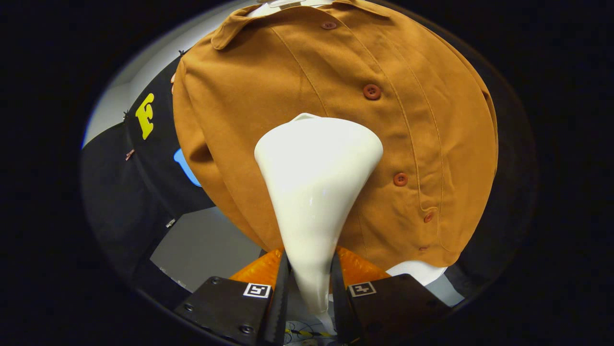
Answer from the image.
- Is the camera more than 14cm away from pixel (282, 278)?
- no
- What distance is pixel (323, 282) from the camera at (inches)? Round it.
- 4in
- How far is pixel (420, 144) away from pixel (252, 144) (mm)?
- 170mm
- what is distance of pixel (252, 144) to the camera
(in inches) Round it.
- 6in
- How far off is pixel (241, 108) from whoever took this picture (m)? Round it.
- 0.13m
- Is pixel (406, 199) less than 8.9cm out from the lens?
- no
